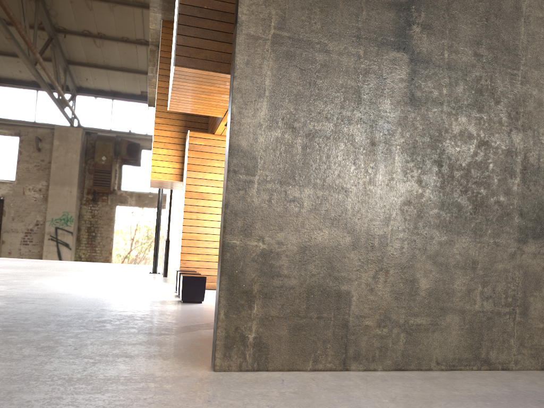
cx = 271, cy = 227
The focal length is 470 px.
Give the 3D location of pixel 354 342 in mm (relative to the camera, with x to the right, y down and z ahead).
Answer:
(579, 805, 3299)

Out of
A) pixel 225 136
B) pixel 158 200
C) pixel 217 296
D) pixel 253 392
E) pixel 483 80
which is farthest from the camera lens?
pixel 158 200

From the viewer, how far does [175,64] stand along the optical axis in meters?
5.94

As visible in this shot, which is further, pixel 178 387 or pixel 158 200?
pixel 158 200

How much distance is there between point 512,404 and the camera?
8.95 feet

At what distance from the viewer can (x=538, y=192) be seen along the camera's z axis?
3743mm

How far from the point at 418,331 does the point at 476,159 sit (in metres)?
1.38

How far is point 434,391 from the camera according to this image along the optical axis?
9.51 ft

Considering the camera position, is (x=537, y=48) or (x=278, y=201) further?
(x=537, y=48)

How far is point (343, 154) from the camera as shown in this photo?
3.33 metres

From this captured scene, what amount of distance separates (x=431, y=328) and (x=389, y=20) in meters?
2.28

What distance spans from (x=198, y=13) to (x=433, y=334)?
4867 millimetres

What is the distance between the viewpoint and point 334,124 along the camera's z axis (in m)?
3.32

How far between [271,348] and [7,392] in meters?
1.54

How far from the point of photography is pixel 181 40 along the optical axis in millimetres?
5971

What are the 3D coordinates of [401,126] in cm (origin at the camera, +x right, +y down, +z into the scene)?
(95, -74, 346)

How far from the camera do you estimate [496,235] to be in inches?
143

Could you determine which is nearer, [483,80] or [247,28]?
[247,28]

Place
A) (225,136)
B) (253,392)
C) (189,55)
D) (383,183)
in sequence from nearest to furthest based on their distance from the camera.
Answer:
(253,392) → (383,183) → (189,55) → (225,136)

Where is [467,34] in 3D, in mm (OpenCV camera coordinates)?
(1511, -1492, 3632)

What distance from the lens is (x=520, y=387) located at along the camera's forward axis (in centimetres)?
313

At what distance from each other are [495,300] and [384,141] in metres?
1.49

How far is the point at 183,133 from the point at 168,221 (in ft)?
9.45
